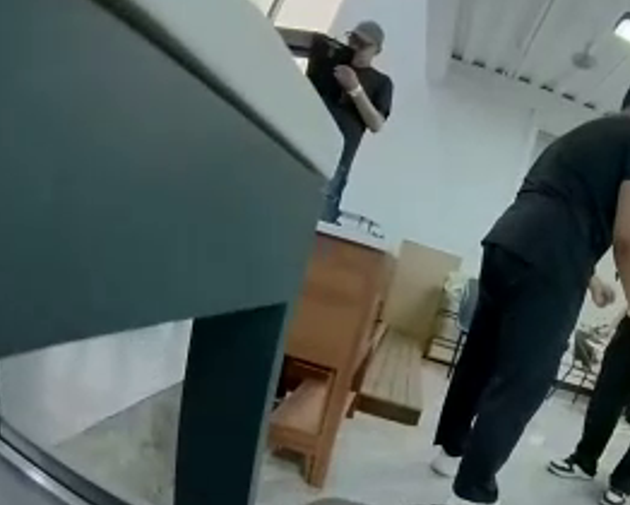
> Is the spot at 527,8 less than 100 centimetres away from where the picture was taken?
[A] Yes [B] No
B
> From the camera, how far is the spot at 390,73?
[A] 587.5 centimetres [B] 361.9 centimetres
B
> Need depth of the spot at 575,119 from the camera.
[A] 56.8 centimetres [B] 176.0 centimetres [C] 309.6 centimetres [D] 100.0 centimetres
C
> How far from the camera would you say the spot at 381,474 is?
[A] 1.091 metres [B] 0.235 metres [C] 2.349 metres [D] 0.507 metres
A
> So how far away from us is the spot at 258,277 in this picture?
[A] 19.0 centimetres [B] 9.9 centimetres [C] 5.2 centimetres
A
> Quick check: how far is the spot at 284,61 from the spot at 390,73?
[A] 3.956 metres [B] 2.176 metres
A
